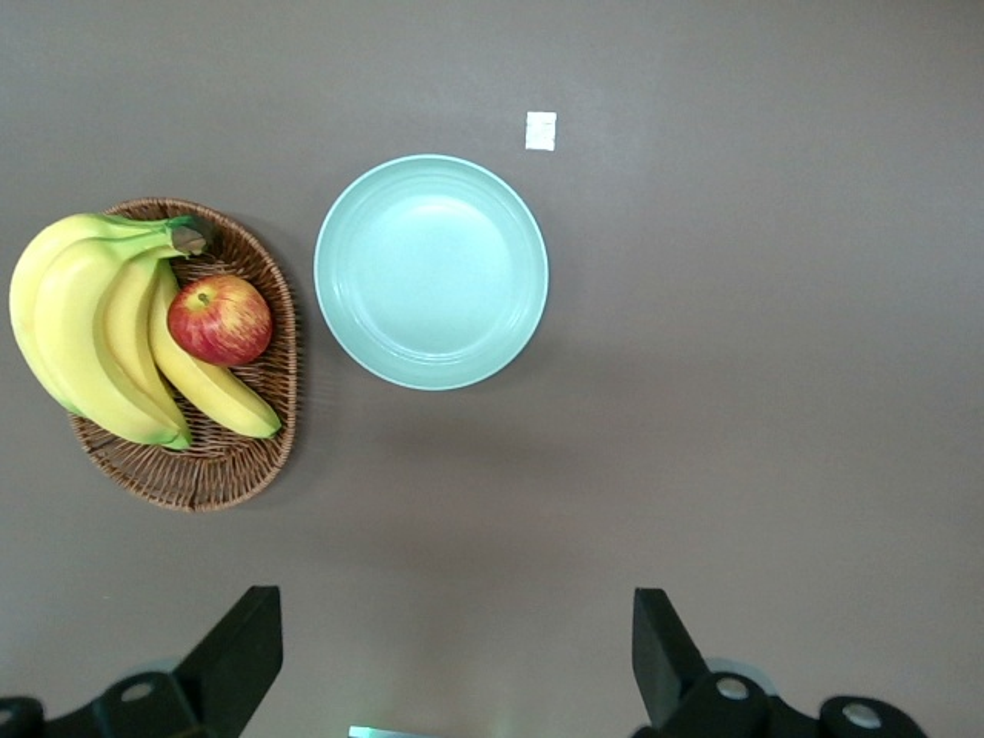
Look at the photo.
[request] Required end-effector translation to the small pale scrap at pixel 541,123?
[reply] 0.047 meters right, 0.242 meters up and 0.352 meters forward
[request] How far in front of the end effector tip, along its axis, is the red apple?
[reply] Roughly 0.304 meters
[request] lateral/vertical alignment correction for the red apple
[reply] 0.204 meters left and 0.077 meters up
